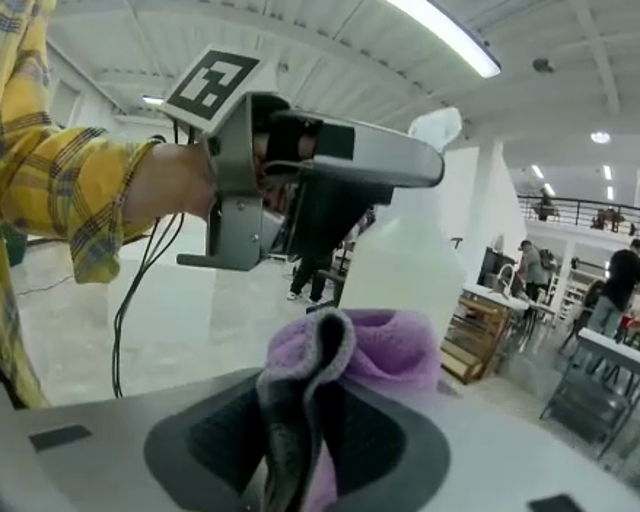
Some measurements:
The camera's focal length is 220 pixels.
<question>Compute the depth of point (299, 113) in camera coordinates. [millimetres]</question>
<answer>113 millimetres</answer>
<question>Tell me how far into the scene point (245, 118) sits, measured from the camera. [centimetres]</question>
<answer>10.6 centimetres</answer>
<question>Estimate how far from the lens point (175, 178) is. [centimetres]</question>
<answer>12.3 centimetres</answer>
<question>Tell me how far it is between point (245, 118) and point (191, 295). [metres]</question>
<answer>1.509 metres</answer>
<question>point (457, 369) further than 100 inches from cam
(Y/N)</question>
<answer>N</answer>
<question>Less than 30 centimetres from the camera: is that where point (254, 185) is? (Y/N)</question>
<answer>Y</answer>
